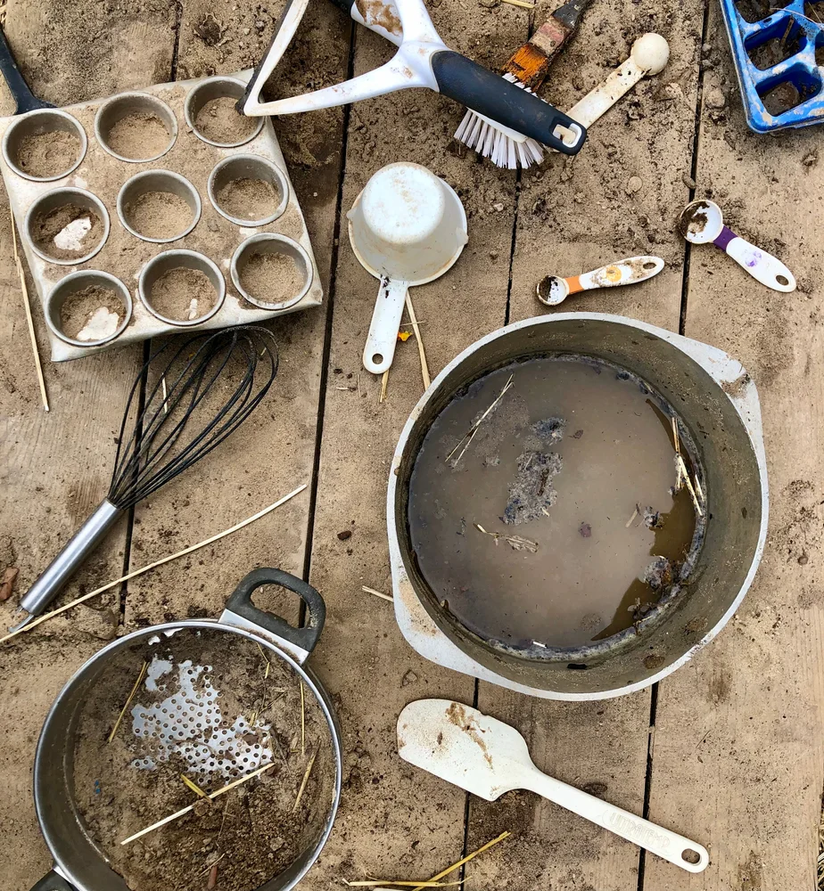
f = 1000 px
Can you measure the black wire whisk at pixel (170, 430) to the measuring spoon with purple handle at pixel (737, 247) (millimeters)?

Roughly 476 millimetres.

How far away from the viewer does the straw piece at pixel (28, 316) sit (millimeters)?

Roughly 797 millimetres.

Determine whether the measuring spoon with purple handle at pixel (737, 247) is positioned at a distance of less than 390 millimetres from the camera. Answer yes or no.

No.

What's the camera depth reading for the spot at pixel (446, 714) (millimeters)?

Roughly 792 millimetres.

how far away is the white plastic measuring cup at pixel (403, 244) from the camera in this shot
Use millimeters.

Roughly 762 millimetres.

